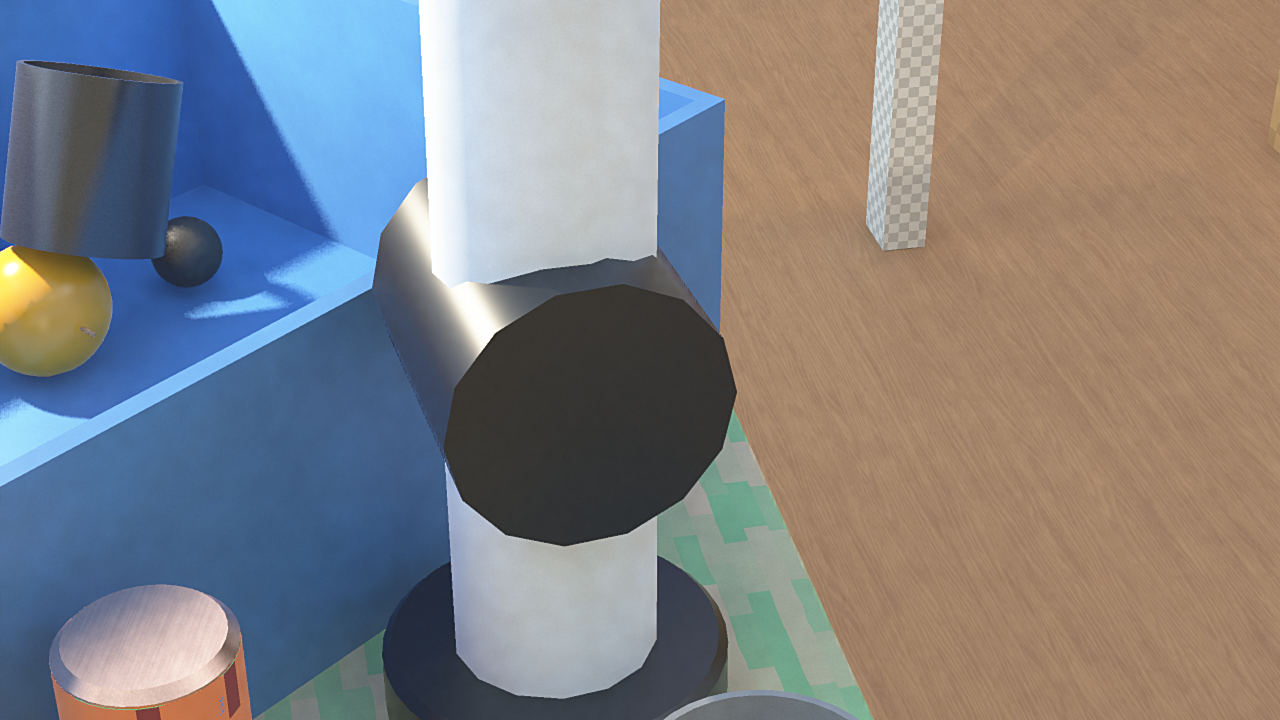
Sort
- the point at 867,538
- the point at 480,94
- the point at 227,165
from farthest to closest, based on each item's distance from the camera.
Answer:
the point at 867,538 → the point at 227,165 → the point at 480,94

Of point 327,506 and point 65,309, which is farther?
point 65,309

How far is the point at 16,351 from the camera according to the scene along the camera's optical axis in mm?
1077

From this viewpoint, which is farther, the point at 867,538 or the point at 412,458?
the point at 867,538

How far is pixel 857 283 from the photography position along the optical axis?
2806 millimetres

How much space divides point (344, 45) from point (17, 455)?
0.284m

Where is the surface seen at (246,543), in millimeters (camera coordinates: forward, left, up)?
(849, 157, -73)

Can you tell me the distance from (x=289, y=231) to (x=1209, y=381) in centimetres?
162.7

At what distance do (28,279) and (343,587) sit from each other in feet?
0.920

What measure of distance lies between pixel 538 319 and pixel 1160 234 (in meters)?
2.319

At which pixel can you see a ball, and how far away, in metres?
[189, 252], 1.168 metres

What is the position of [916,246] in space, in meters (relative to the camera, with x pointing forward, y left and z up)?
(2.882, -0.374, 0.154)

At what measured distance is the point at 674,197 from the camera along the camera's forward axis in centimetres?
100.3

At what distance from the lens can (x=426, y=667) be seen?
0.864 meters

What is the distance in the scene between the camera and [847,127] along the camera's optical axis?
3210 millimetres

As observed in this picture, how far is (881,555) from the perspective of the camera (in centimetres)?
230.1

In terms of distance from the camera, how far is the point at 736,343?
2677mm

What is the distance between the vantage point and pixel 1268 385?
2.592 m
